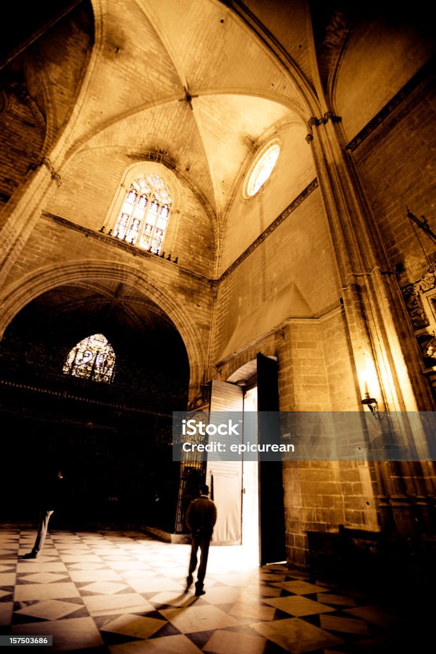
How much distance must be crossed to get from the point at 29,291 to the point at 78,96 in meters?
7.14

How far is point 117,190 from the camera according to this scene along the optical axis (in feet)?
39.0

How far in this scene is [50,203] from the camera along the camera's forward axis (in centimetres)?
1005

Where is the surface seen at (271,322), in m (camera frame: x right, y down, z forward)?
(1.32, -0.12, 7.60)

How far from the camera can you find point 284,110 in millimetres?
11078

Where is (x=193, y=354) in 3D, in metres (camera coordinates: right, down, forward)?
(-0.87, 0.98, 10.88)

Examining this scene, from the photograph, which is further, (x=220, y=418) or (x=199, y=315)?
(x=199, y=315)

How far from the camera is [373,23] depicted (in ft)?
26.9

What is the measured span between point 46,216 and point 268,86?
848 centimetres

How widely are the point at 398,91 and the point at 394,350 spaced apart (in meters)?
6.21

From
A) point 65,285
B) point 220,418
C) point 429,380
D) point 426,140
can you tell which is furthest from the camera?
point 65,285

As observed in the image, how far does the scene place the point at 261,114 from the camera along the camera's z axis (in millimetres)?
11766

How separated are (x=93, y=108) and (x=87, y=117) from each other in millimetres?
404

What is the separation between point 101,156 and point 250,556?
13745 mm

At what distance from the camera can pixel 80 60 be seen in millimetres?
10570

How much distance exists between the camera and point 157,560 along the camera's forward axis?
17.0 feet

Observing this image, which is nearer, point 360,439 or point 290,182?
point 360,439

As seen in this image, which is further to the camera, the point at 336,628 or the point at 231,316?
the point at 231,316

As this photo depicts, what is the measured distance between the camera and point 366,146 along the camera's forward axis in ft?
23.9

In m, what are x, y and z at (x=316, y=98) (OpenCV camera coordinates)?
(2.81, -6.49, 8.75)

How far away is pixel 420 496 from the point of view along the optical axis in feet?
13.1

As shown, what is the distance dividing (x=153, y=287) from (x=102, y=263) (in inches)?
73.5

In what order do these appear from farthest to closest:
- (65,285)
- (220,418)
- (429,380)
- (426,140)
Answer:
(65,285)
(220,418)
(426,140)
(429,380)
